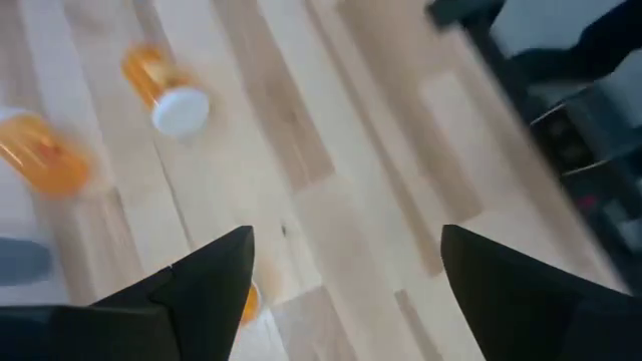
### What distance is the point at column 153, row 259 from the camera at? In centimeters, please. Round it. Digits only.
27

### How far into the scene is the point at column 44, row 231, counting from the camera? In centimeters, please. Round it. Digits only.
29

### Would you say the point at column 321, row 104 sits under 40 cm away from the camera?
Yes.

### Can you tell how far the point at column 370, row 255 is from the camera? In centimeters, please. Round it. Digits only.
25

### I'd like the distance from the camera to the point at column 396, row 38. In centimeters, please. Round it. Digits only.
29

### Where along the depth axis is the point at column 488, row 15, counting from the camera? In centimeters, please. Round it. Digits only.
28

